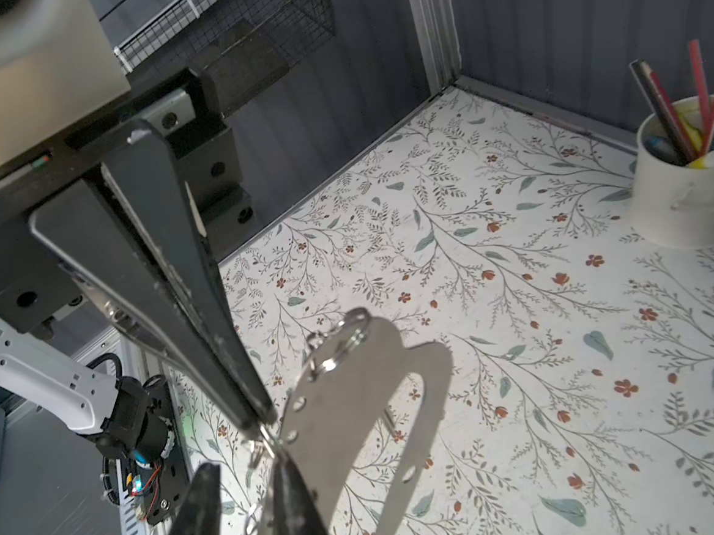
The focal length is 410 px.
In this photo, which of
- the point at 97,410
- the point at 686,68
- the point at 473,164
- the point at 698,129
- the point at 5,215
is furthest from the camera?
the point at 473,164

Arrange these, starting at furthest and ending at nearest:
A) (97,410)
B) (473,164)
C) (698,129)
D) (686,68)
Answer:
(473,164) > (686,68) > (698,129) > (97,410)

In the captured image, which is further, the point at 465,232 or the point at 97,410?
the point at 465,232

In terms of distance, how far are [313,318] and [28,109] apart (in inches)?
21.69

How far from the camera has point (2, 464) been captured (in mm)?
652

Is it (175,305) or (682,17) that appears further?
(682,17)

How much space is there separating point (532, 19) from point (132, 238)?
0.727m

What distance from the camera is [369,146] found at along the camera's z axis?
0.877 metres

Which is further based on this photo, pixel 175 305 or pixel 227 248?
pixel 227 248

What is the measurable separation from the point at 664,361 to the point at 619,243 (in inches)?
5.42

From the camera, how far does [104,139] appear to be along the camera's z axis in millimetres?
109

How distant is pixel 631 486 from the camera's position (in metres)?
0.442

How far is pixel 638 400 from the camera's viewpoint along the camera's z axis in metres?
0.477

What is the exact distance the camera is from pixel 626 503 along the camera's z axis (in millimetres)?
436

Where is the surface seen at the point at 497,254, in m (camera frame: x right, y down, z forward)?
(0.173, -0.019, 0.609)

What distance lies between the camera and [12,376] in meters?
0.355

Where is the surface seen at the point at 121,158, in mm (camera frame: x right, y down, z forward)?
(-66, -29, 103)

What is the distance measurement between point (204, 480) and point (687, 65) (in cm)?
66.7

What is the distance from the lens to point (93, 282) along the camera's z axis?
0.310ft

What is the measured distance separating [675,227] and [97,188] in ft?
1.880

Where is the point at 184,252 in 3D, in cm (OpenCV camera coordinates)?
(-4.6, -0.4, 10.2)

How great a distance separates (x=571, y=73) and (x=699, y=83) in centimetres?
21.5

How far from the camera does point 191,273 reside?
10.0cm
